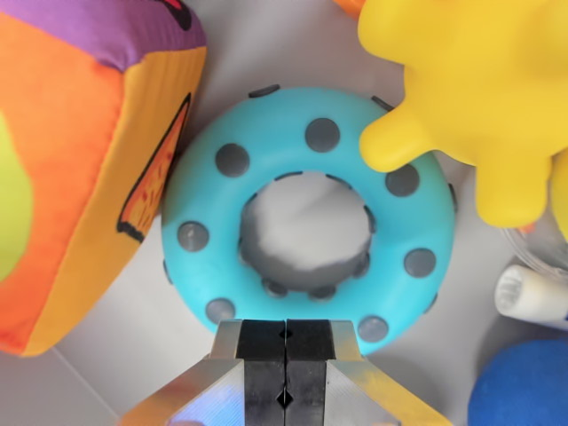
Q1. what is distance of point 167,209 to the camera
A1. 14.4 centimetres or so.

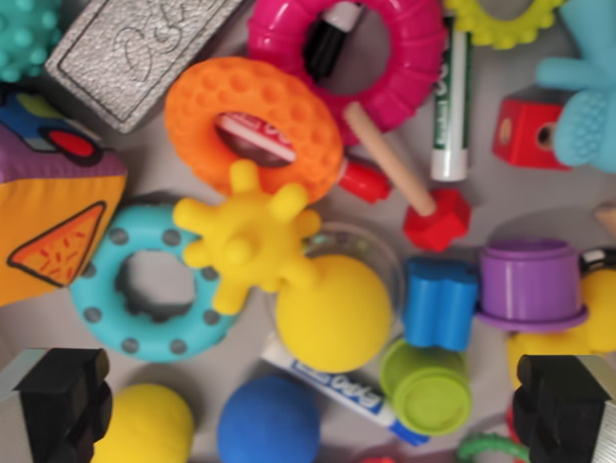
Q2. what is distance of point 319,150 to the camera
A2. 24.0 centimetres or so.

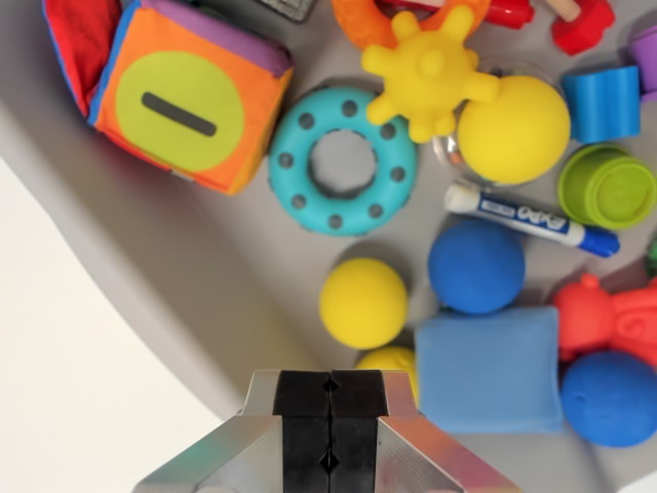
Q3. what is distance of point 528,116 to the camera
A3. 29.7 centimetres or so.

